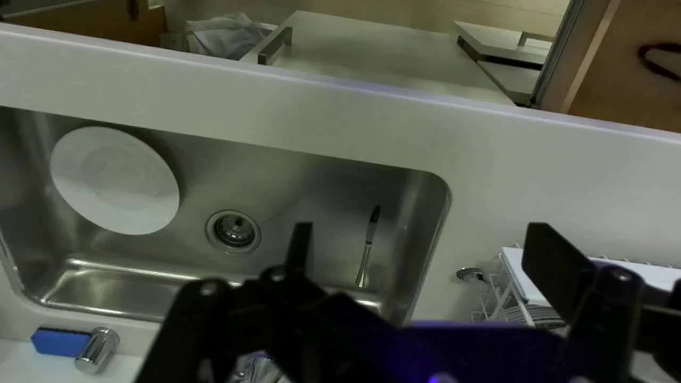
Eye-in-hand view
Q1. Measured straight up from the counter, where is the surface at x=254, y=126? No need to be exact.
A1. 0.00 metres

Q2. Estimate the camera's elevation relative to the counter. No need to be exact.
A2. 0.48 metres

